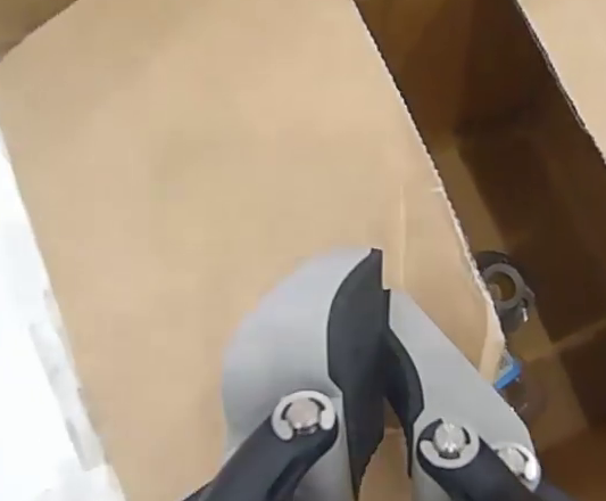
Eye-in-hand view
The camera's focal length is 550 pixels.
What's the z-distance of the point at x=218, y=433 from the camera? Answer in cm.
It's roughly 15.9 centimetres from the lens.
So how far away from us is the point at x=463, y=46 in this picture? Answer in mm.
Depth: 286 millimetres.
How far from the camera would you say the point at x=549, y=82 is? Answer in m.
I'd estimate 0.368 metres.
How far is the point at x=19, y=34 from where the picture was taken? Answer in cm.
About 20.5 centimetres.
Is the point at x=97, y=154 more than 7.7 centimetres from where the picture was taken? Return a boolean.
True
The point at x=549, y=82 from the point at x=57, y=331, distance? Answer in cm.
~35.8 centimetres
